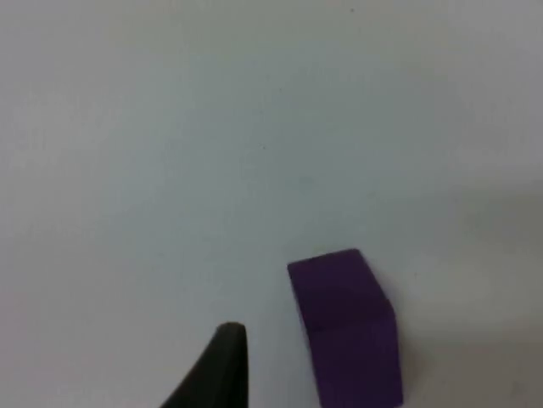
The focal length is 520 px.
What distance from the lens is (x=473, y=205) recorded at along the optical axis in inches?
8.07

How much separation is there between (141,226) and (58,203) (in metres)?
0.034

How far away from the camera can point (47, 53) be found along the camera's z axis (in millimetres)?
222

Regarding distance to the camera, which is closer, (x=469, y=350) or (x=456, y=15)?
(x=469, y=350)

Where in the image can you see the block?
(345, 327)

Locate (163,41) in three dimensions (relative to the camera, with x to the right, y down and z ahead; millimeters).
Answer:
(-46, -77, 225)

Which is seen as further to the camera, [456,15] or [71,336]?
[456,15]

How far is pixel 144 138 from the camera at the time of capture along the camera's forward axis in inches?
8.32

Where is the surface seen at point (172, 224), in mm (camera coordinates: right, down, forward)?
(-38, 2, 201)

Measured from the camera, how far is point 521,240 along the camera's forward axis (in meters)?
0.201

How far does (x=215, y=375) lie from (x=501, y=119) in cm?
17.8

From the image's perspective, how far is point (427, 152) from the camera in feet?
0.694

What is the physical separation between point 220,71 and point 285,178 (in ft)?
0.183

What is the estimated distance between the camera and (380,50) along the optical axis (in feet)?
0.740

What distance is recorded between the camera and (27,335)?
7.43 inches

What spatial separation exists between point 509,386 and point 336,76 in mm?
137

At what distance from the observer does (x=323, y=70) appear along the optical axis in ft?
0.730
